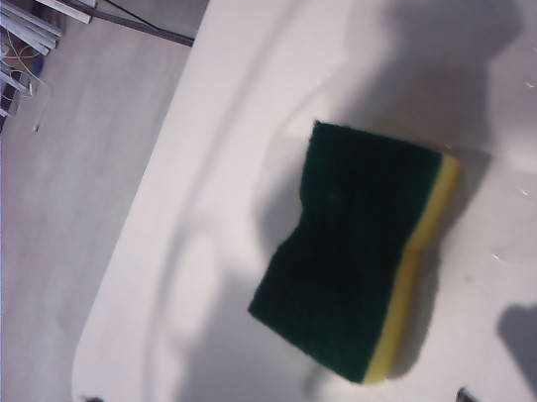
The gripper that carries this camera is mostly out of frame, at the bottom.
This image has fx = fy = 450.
What is the remaining forward travel for the fingers to reach the sponge in centimeters? Format: JSON
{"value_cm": 10.3}
What lateral correction lines the TCP up with the sponge in centimeters? Format: JSON Use signs: + is right.
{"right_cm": 2.0}
